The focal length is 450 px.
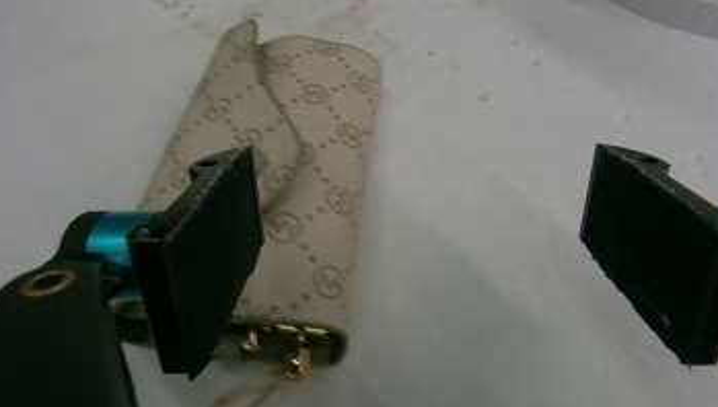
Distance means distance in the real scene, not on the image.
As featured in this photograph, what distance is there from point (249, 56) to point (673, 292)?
0.127m

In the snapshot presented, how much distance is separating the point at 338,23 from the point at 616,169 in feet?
0.476

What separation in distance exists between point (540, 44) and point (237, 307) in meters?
0.164

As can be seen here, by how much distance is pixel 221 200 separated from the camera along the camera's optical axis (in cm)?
8.5

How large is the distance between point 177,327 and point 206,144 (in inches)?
2.54

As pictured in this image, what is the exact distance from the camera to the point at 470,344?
122 millimetres

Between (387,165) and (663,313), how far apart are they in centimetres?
9.6

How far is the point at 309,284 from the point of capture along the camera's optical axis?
109 millimetres

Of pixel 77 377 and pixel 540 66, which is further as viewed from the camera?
pixel 540 66

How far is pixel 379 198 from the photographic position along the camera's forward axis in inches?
5.82

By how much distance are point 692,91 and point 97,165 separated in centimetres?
22.7

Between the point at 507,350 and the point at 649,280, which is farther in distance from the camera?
the point at 507,350

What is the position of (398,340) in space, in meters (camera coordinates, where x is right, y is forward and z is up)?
(0.011, 0.123, -0.038)

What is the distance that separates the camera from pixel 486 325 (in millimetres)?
124

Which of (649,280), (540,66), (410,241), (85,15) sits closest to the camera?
(649,280)

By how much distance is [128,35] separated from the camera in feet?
0.649

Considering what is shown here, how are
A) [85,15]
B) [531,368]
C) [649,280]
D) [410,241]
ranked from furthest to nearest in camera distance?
[85,15]
[410,241]
[531,368]
[649,280]

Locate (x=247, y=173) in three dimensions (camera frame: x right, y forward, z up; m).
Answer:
(-0.023, 0.095, 0.006)

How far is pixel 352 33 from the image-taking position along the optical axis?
0.194 m

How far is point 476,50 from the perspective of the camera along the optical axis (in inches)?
7.32

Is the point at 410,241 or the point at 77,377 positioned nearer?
the point at 77,377

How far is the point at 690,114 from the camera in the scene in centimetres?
16.4

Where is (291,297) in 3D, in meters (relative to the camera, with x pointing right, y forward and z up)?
(-0.016, 0.106, -0.022)
